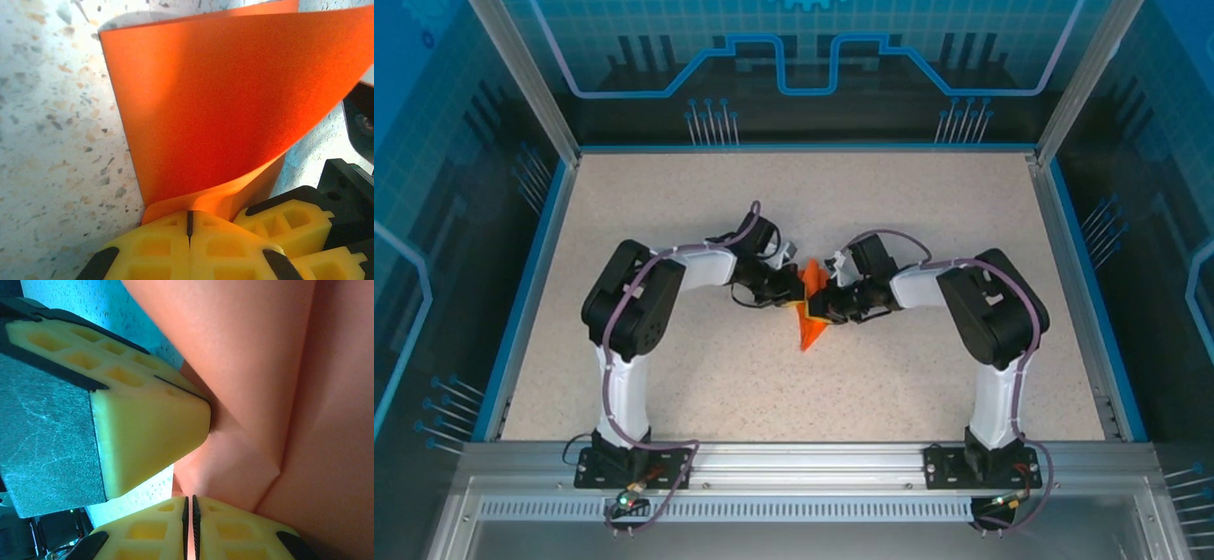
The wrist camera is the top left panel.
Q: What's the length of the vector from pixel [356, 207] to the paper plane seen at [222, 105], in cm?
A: 9.0 cm
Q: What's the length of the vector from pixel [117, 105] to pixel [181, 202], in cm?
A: 4.3 cm
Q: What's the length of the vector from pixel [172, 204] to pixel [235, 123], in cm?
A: 3.6 cm
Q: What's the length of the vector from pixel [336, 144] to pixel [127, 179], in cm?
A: 22.7 cm
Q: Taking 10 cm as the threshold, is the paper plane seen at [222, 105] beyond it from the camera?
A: Nope
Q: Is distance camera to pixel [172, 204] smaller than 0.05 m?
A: Nope
